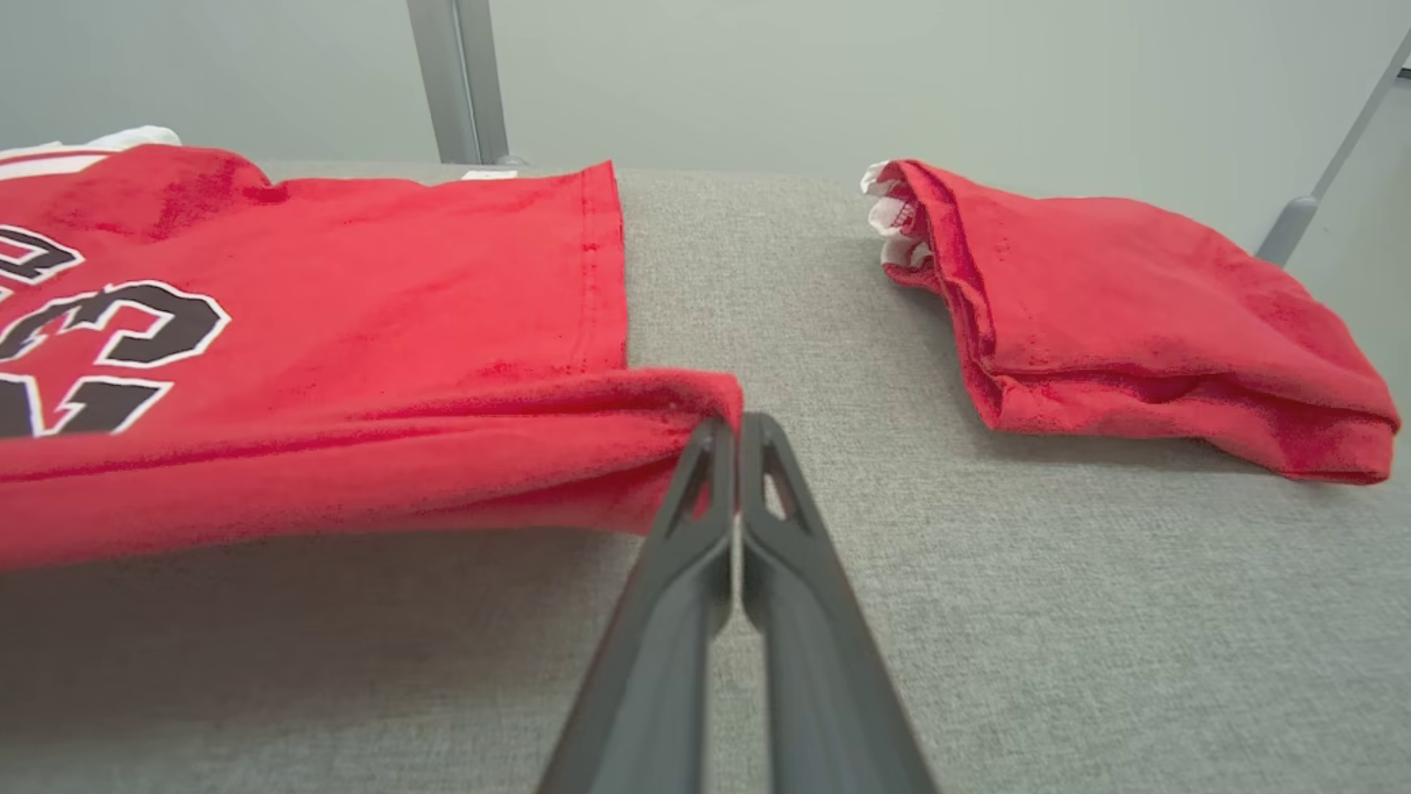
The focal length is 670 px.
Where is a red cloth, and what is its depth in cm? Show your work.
Position in the image: (1139, 335)
Edges: (934, 291), (1373, 370)
Apparent span = sqrt((1373 - 934)^2 + (370 - 291)^2) = 446 px
Actual span: about 15.7 cm
Distance = focal length * actual span / apparent span = 670 * 15.7 / 446 = 23.6 cm
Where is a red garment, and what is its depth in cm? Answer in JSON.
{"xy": [185, 352], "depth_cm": 21.7}
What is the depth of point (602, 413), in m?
0.105
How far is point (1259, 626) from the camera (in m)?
0.182
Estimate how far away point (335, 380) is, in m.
0.212
